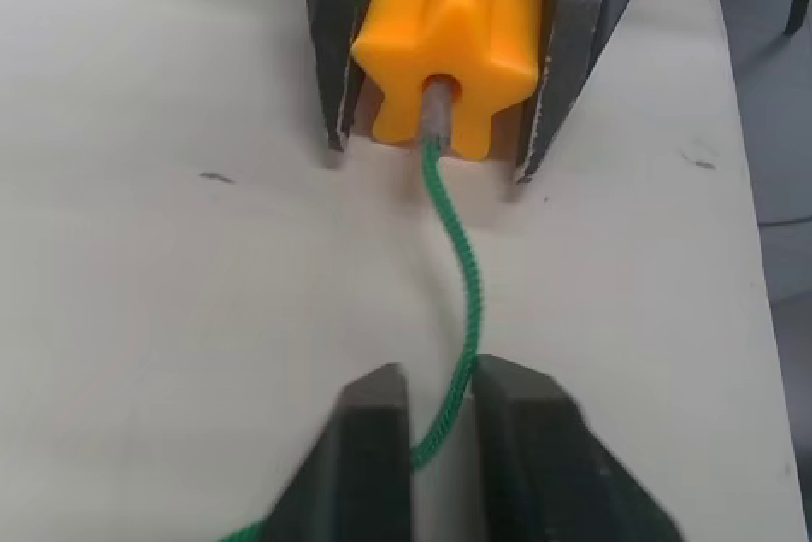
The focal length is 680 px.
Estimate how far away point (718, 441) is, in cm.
10.5
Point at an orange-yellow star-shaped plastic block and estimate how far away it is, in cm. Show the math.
Location: (447, 17)
Opposite edges: (367, 18), (538, 51)
Apparent size = √((538 - 367)² + (51 - 18)²) = 174 px
Real size ≈ 3.0 cm
Distance from the camera = focal length · real size / apparent size = 680 · 3.0 / 174 = 11.7 cm
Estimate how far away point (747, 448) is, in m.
0.105
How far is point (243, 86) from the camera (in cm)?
13.7
